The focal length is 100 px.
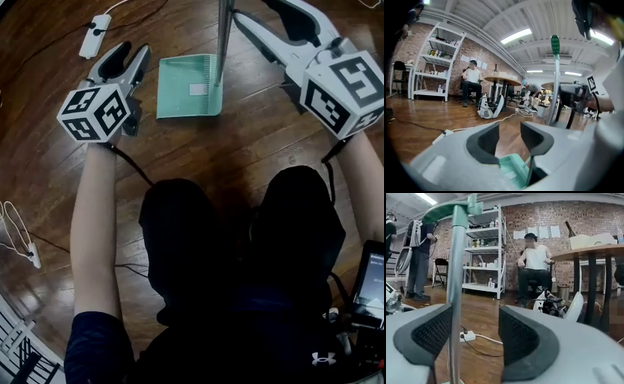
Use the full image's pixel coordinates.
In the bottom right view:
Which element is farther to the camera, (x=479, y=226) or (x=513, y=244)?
(x=513, y=244)

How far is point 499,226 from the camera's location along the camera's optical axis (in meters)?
1.67

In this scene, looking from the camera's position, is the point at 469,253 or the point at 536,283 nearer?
the point at 536,283

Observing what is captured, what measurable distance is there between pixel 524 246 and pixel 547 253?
0.74 meters

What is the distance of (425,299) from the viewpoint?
1.29 metres

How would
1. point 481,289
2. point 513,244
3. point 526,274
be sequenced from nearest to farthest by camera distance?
point 526,274 → point 481,289 → point 513,244

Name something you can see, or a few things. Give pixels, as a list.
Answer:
- pole [454, 308]

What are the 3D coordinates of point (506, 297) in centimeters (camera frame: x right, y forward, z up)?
(3.4, 206.7, -18.3)

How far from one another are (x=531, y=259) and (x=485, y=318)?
1164 millimetres

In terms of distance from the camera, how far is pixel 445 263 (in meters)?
1.98

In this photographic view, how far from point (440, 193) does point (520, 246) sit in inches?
111.62

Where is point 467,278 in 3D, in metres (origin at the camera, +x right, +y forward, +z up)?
(-0.977, 2.526, 0.234)

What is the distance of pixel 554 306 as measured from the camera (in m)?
0.83

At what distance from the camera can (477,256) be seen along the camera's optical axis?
2.44 m

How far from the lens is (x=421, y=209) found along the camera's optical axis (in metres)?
1.96

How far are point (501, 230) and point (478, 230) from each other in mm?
492

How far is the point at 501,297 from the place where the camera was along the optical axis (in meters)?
2.02

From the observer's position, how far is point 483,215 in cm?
175.9
